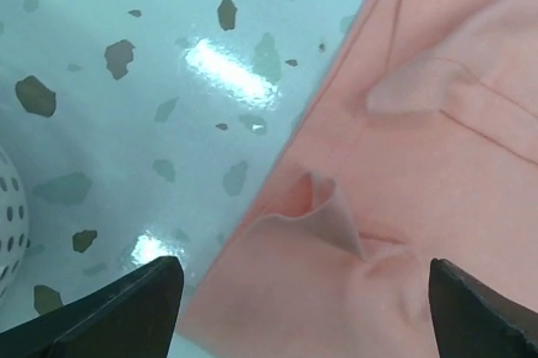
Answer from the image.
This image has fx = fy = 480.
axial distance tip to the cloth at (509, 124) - 3.5 inches
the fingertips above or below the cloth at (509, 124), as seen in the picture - Below
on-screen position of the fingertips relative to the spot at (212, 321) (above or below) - Above
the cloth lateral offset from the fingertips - Right by 3.6 inches
